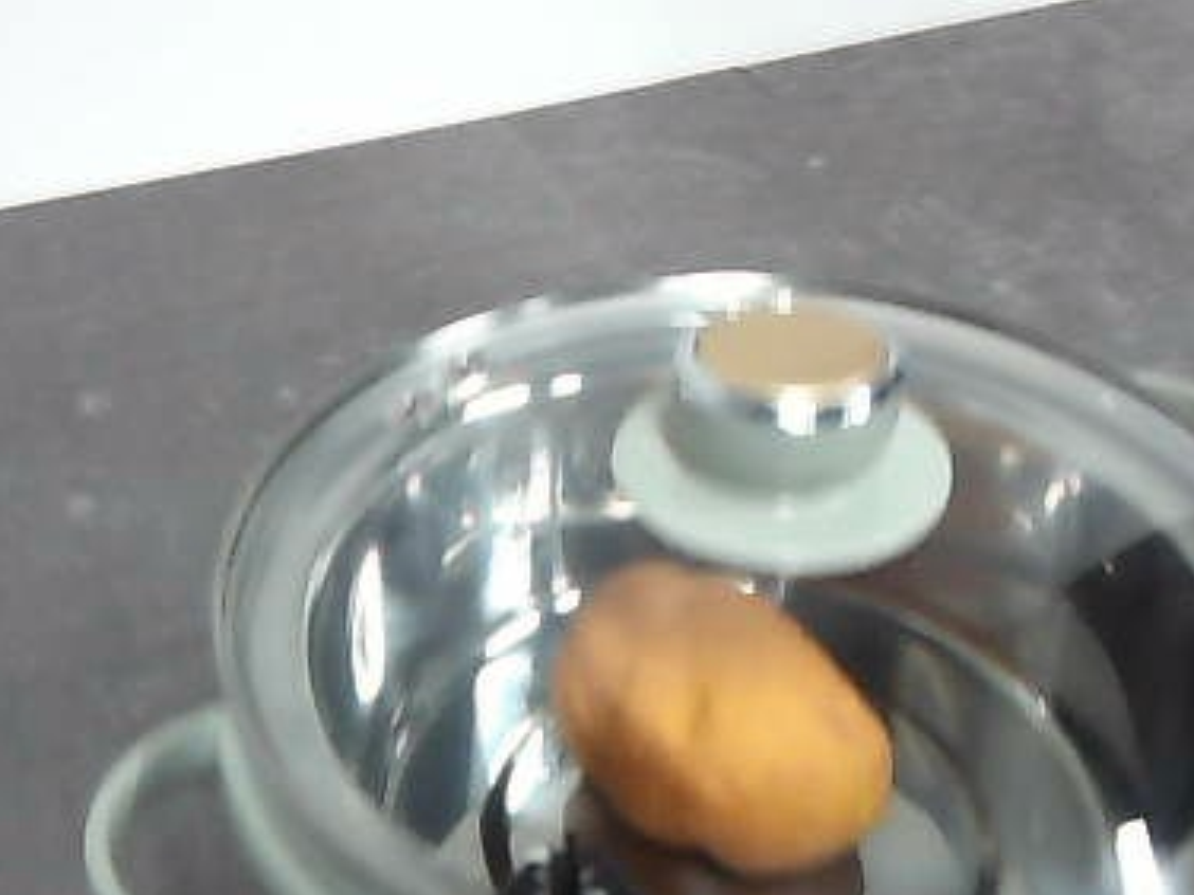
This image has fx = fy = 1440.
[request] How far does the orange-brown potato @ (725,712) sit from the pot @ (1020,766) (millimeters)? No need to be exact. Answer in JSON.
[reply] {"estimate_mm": 127}
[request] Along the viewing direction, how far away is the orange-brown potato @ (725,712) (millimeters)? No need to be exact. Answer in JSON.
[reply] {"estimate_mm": 308}
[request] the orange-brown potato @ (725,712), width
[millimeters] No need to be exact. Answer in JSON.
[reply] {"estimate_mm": 84}
